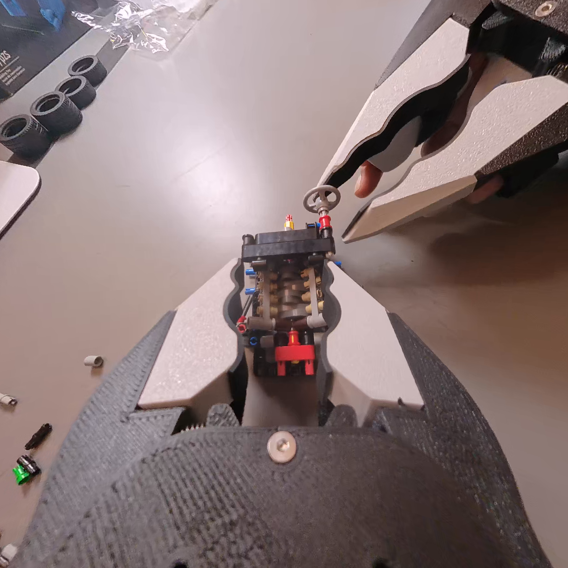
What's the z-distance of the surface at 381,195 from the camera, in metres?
It's about 0.124 metres away.

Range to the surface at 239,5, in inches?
Depth: 13.6 inches.

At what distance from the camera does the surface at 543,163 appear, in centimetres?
Somewhere near 10.4 centimetres.

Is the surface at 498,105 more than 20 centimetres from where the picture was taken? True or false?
false

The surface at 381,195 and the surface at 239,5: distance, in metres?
0.436 metres

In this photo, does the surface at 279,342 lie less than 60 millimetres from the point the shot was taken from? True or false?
false

